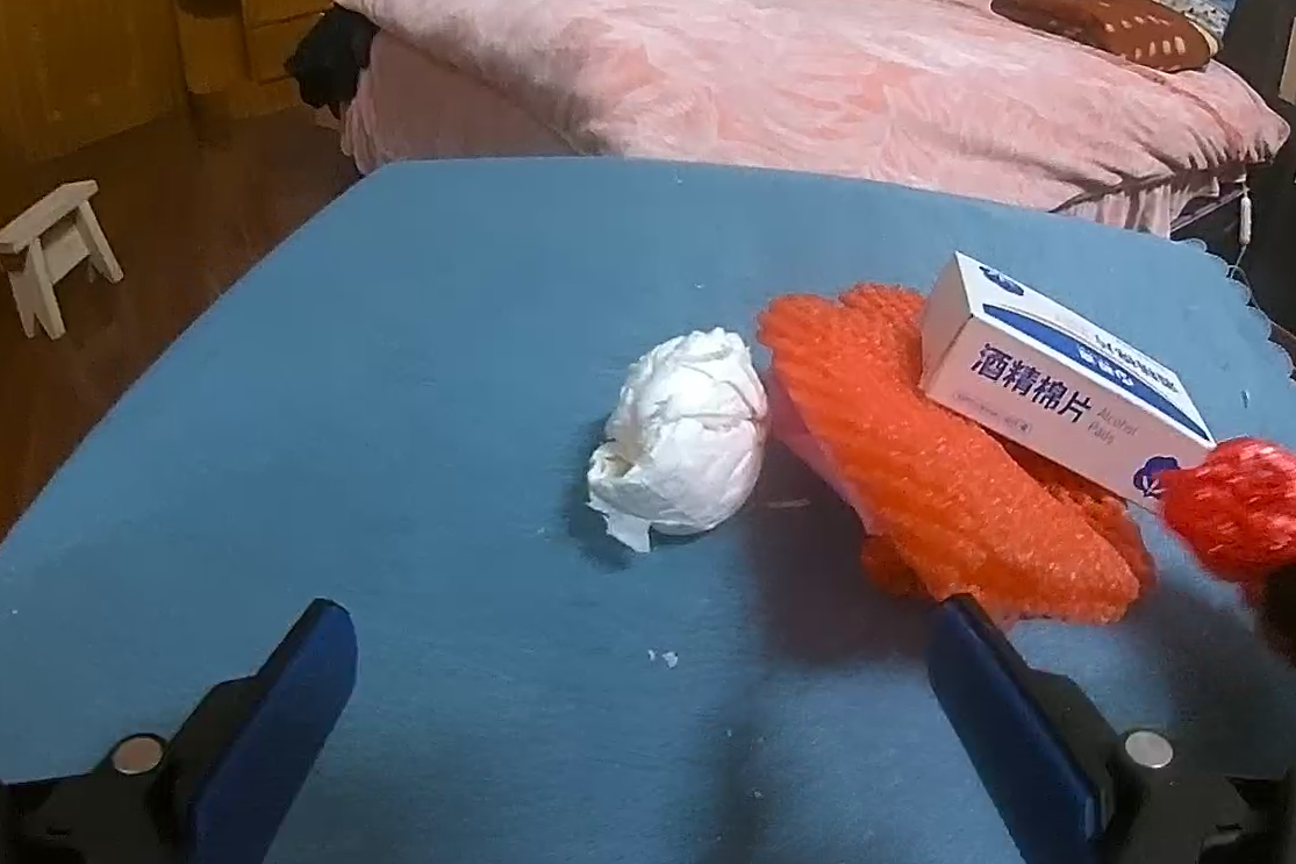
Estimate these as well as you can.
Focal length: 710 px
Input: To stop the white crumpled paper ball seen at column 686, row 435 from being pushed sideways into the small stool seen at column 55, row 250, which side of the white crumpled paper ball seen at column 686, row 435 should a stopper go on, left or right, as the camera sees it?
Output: left
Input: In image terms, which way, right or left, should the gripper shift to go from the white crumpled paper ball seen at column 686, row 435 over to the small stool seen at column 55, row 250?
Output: left
